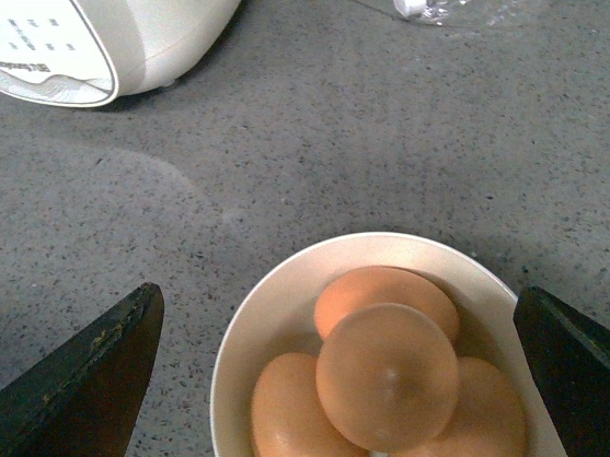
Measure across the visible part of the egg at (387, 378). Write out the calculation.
True size ≈ 4.1 cm
Endpoints: (317, 378), (458, 378)
Size in pixels = 458 − 317 = 141 px
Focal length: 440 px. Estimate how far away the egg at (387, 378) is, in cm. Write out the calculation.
Depth = focal length × true size / size in pixels = 440 × 4.1 / 141 = 12.8 cm
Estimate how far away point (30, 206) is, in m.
0.294
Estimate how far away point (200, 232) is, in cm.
25.4
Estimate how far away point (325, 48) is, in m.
0.324
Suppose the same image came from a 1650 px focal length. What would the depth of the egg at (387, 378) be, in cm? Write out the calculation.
Depth = focal length × true size / size in pixels = 1650 × 4.1 / 141 = 48.0 cm
